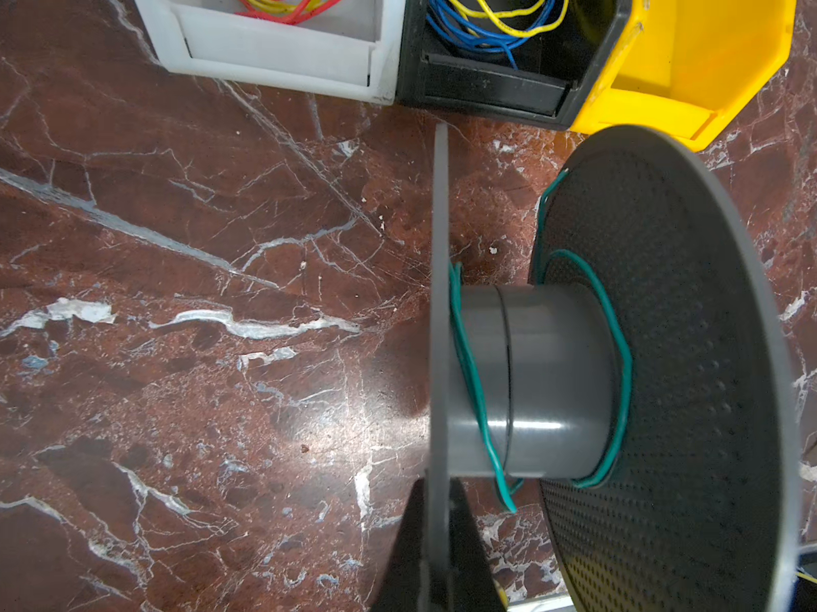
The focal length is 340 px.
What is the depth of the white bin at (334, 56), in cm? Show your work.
True size ≈ 12.2 cm
Edge pixels: (155, 52), (399, 52)
Size in pixels = 399 − 155 = 244 px
Distance = focal length × true size / size in pixels = 340 × 12.2 / 244 = 17.0 cm
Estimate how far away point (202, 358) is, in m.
0.223
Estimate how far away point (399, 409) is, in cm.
26.0
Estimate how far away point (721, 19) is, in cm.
25.0
